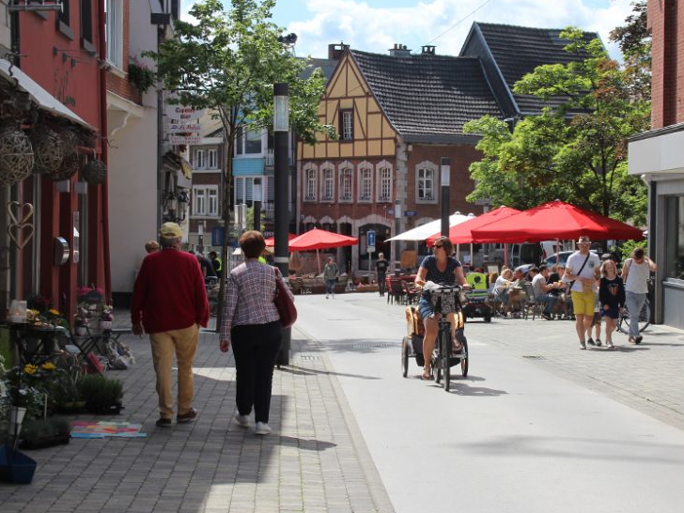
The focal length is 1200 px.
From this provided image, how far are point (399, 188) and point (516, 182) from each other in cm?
2045

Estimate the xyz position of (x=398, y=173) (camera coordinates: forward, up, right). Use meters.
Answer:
(59.33, 4.13, 2.82)

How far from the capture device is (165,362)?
9.91 m

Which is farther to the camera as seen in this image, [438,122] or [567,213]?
[438,122]

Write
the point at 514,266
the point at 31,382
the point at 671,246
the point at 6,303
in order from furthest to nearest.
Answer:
the point at 514,266
the point at 671,246
the point at 6,303
the point at 31,382

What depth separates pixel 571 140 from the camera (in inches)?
1361

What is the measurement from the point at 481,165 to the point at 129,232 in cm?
1692

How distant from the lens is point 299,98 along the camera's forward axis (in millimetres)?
24247

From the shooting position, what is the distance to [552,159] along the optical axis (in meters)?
34.5

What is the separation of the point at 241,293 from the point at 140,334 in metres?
0.90

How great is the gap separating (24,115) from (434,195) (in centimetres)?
5059

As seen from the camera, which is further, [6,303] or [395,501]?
[6,303]

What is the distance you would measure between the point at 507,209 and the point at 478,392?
15993 millimetres

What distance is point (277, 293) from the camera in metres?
10.1

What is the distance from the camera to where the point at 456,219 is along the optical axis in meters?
36.6

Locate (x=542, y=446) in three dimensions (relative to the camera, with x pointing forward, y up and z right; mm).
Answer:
(9513, -1519, 1601)

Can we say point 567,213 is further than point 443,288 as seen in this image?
Yes

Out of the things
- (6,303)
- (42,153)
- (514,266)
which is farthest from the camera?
(514,266)

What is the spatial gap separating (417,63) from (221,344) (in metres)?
52.9

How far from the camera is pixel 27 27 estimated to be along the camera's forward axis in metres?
14.2

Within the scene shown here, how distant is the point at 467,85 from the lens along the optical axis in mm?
61646

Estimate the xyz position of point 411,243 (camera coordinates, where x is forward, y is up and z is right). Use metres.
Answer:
(58.85, 0.62, 3.45)

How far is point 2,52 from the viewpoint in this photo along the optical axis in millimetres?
12660
